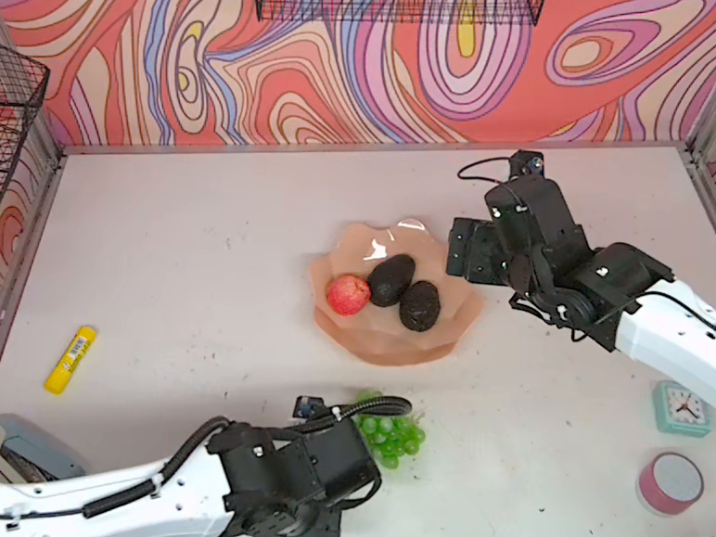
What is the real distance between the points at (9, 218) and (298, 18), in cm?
58.5
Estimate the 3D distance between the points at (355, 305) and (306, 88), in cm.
42.0
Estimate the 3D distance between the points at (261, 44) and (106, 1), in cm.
24.5
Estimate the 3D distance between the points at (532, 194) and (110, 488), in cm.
41.2
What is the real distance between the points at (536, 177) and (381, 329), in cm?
42.0
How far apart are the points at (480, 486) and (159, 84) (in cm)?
80.9
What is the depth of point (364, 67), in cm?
116.1
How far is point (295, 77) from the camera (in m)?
1.16
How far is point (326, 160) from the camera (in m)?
1.27
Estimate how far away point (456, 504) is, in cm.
84.2
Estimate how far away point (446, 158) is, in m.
1.27
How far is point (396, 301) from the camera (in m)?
0.99
